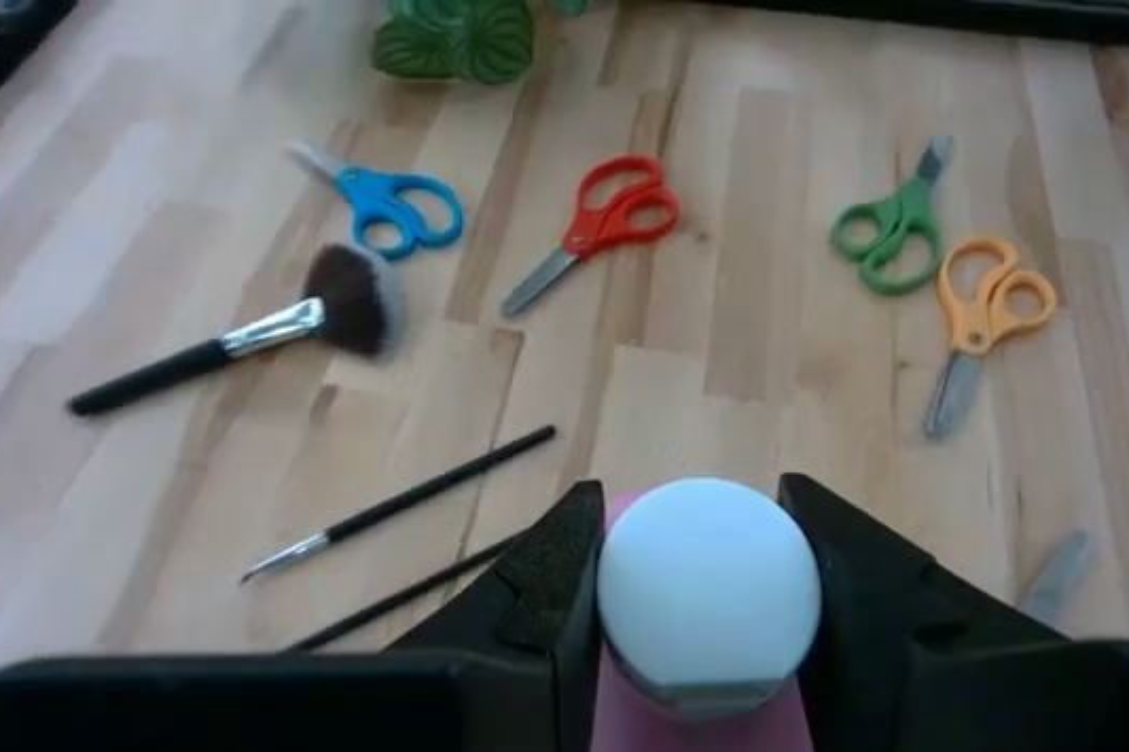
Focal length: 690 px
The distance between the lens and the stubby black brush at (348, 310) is 32.7cm.
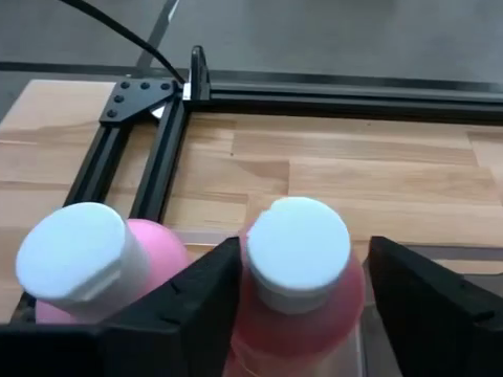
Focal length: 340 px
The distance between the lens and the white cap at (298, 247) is 8.6cm.
